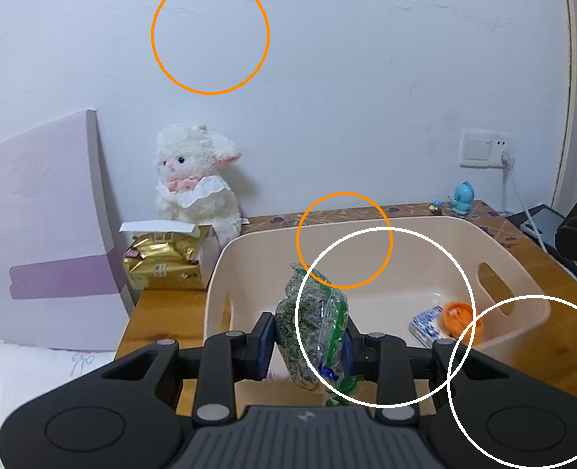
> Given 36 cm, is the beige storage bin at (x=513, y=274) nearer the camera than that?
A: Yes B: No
A
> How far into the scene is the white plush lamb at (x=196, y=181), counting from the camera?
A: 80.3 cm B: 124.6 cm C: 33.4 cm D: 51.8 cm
D
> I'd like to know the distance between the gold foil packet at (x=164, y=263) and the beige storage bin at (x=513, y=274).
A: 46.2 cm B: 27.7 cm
A
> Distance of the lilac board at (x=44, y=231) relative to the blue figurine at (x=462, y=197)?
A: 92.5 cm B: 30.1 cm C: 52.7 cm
A
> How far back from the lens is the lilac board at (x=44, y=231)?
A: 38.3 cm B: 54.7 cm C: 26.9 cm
B
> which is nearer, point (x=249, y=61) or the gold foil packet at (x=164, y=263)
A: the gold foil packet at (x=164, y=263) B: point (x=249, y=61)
A
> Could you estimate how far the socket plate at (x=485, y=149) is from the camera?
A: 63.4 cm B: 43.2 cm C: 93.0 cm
A
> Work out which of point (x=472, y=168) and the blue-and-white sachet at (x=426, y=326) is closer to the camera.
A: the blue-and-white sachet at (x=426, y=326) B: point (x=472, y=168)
A
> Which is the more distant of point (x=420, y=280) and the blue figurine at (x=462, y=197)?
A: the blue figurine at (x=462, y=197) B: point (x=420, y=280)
A
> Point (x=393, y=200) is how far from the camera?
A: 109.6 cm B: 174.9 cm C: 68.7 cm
C
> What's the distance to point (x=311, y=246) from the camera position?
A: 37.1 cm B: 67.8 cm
A
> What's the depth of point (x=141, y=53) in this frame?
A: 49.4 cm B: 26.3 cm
A
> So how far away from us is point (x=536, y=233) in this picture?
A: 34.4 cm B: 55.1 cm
B
